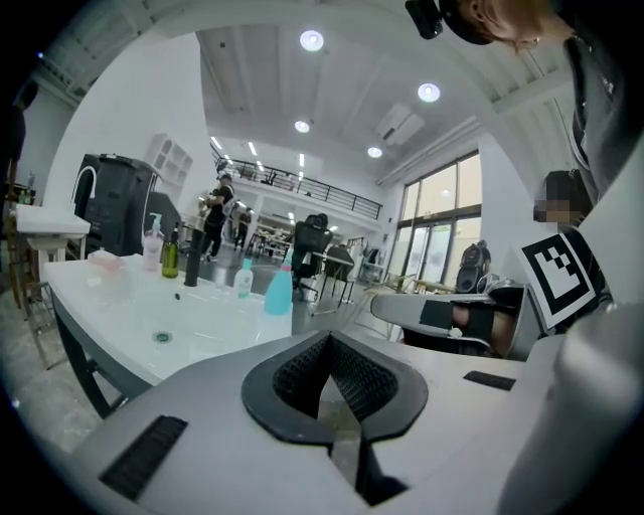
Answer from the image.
Q1. In three-dimensional space, how far apart are the point at (267, 175) and the point at (411, 158) (m)?
A1. 5.42 meters

Q2. Distance of the point at (322, 318) from camera < 2 meters? Return a boolean.
A2. true

Q3. Along the viewing direction, how far away is the point at (219, 312) (m)?
A3. 0.32 meters

Q4. Which is closer: the point at (267, 175), the point at (411, 158)?
A4. the point at (411, 158)

